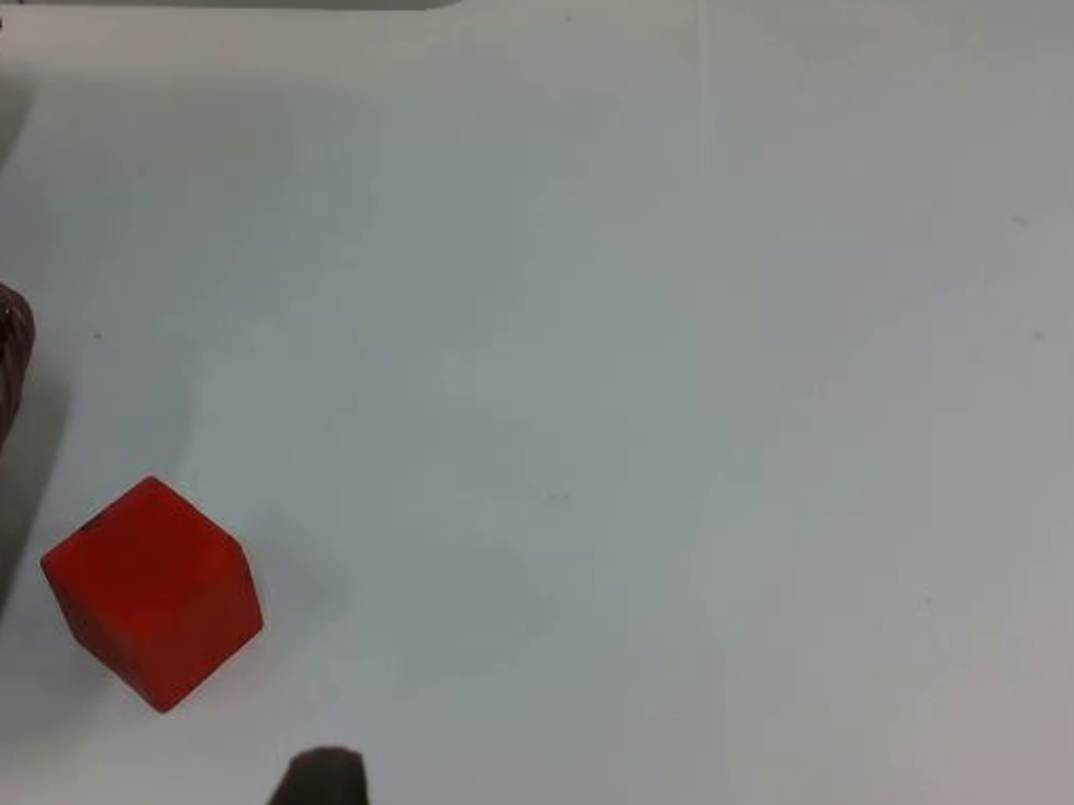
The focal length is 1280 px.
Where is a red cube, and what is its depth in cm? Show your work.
Pixel: (155, 590)
Edges: (93, 518), (220, 663)
Span in pixels = √((220 − 93)² + (663 − 518)²) = 193 px
True span ≈ 6.6 cm
Depth = focal length × true span / span in pixels = 1280 × 6.6 / 193 = 43.8 cm
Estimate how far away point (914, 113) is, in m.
0.64
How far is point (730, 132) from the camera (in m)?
0.63
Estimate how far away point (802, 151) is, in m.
0.62
